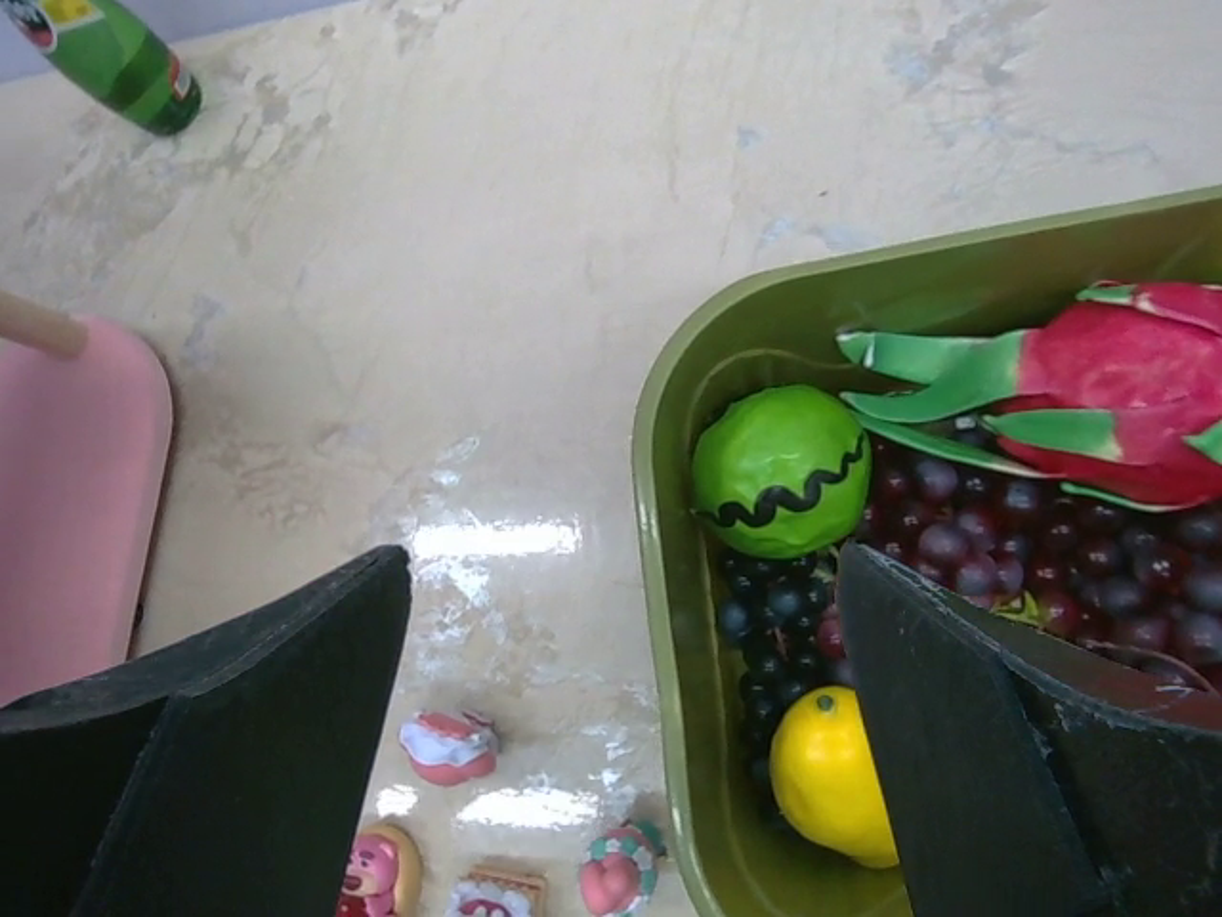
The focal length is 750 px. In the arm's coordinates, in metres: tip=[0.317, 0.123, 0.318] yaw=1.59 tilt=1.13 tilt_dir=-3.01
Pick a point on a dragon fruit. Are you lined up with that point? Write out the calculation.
Dragon fruit: at (1100, 396)
Going straight down, the gripper lands at: (737, 614)
Error right in the image: about 0.148 m
Error up in the image: about 0.076 m
Image right, in the arm's axes = (cos(yaw), sin(yaw)) = (cos(1.59), sin(1.59)) = (-0.019, 1.000)
Image up, in the arm's axes = (-sin(yaw), cos(yaw)) = (-1.000, -0.019)
Move = error right * image right + error up * image up = 0.148 * (-0.019, 1.000) + 0.076 * (-1.000, -0.019) = (-0.079, 0.147) m
New position = tip + move = (0.317, 0.123) + (-0.079, 0.147) = (0.238, 0.270) m
Length of the move = sqrt((-0.079)^2 + 0.147^2) = 0.167 m
Lined up (within 0.02 m)? 0.167 >= 0.02, so no
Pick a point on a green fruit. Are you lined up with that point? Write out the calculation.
Green fruit: at (783, 463)
Going straight down, the gripper lands at: (737, 614)
Error right in the image: about 0.028 m
Error up in the image: about 0.058 m
Image right, in the arm's axes = (cos(yaw), sin(yaw)) = (cos(1.59), sin(1.59)) = (-0.019, 1.000)
Image up, in the arm's axes = (-sin(yaw), cos(yaw)) = (-1.000, -0.019)
Move = error right * image right + error up * image up = 0.028 * (-0.019, 1.000) + 0.058 * (-1.000, -0.019) = (-0.059, 0.027) m
New position = tip + move = (0.317, 0.123) + (-0.059, 0.027) = (0.258, 0.150) m
Length of the move = sqrt((-0.059)^2 + 0.027^2) = 0.065 m
Lined up (within 0.02 m)? 0.065 >= 0.02, so no
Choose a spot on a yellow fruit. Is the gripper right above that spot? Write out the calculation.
Yellow fruit: at (825, 782)
Going straight down, the gripper lands at: (737, 614)
Error right in the image: about 0.039 m
Error up in the image: about -0.070 m
Image right, in the arm's axes = (cos(yaw), sin(yaw)) = (cos(1.59), sin(1.59)) = (-0.019, 1.000)
Image up, in the arm's axes = (-sin(yaw), cos(yaw)) = (-1.000, -0.019)
Move = error right * image right + error up * image up = 0.039 * (-0.019, 1.000) + (-0.070) * (-1.000, -0.019) = (0.069, 0.040) m
New position = tip + move = (0.317, 0.123) + (0.069, 0.040) = (0.386, 0.163) m
Length of the move = sqrt(0.069^2 + 0.040^2) = 0.080 m
Lined up (within 0.02 m)? 0.080 >= 0.02, so no
